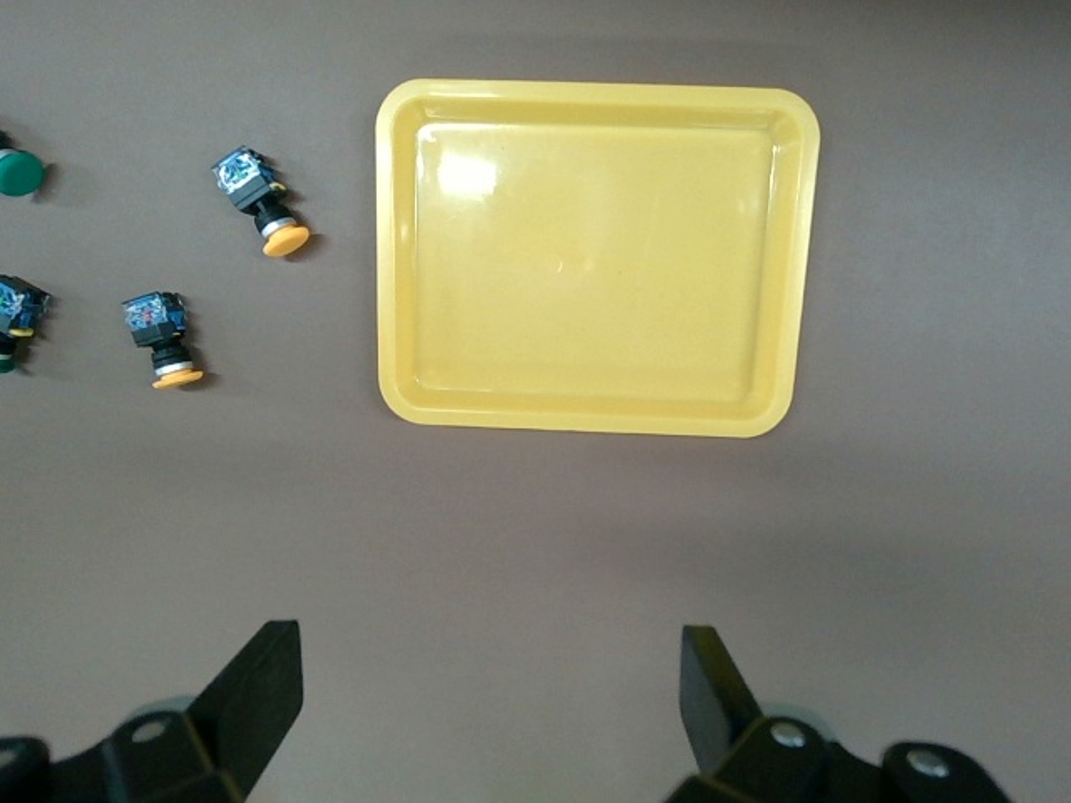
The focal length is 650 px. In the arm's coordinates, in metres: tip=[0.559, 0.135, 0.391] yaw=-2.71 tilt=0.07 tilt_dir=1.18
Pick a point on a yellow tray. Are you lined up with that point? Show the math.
Yellow tray: at (593, 243)
Spot straight below the gripper: (546, 399)
Offset right in the image ≈ 0.039 m
Offset up in the image ≈ 0.127 m
Image right, in the arm's axes = (cos(yaw), sin(yaw)) = (cos(-2.71), sin(-2.71)) = (-0.908, -0.418)
Image up, in the arm's axes = (-sin(yaw), cos(yaw)) = (0.418, -0.908)
Move = offset right × image right + offset up × image up = 0.039 × (-0.908, -0.418) + 0.127 × (0.418, -0.908) = (0.018, -0.132) m
New position = tip + move = (0.559, 0.135) + (0.018, -0.132) = (0.577, 0.003) m
Length of the move = √(0.018² + (-0.132)²) = 0.133 m
Lined up (within 0.02 m)? 0.133 ≥ 0.02, so no
